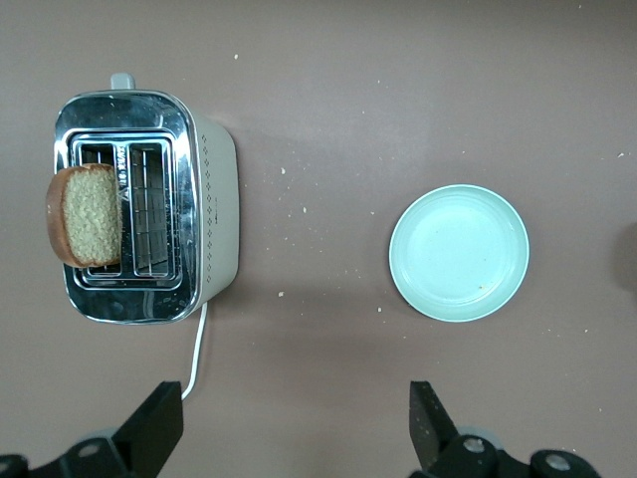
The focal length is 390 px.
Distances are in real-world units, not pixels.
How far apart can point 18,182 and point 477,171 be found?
69.4cm

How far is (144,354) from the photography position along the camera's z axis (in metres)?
0.609

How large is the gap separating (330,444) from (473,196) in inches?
17.36

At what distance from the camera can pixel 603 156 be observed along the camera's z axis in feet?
1.786

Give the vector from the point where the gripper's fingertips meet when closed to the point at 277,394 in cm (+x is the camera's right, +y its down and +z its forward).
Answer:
(-6.0, 17.7, 44.2)

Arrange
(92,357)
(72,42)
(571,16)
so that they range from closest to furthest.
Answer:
(571,16), (72,42), (92,357)

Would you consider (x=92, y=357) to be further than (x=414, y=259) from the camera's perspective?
Yes

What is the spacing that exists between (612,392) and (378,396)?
13.93 inches

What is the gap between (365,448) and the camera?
610mm

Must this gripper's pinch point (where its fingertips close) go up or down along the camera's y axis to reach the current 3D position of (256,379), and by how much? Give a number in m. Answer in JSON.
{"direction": "down", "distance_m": 0.153}

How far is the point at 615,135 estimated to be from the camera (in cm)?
54.0

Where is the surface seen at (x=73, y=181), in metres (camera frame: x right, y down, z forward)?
(-0.238, -0.059, 0.366)

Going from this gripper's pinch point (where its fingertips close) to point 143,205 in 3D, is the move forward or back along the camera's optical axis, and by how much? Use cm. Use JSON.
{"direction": "forward", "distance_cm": 25.6}

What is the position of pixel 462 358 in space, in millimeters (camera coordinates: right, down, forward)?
(215, 175, 586)

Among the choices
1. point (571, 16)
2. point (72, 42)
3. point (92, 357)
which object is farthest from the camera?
point (92, 357)

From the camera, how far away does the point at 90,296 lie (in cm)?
41.0

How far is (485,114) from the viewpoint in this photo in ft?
1.790

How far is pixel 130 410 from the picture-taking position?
62.1cm

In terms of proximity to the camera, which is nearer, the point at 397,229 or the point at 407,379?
the point at 397,229

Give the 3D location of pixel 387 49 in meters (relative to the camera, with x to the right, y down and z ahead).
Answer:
(0.093, -0.274, 0.543)

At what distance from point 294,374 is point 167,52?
20.41 inches

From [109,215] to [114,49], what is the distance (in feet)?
1.014

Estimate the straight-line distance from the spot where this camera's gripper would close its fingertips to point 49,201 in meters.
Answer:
0.323

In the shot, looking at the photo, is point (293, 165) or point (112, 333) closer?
point (293, 165)

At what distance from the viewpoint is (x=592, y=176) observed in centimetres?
54.8

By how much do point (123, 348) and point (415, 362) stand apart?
1.508 ft

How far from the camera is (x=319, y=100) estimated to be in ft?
1.820
